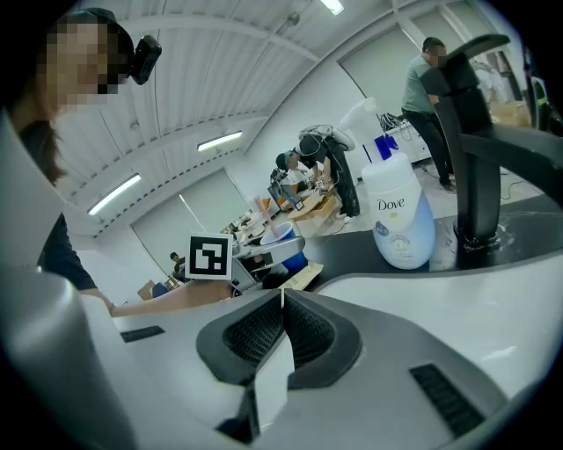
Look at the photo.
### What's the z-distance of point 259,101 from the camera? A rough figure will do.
2.5 m

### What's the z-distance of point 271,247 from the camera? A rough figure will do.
0.2 m

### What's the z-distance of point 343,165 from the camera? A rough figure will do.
1.5 m

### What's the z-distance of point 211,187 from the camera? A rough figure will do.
4.0 m

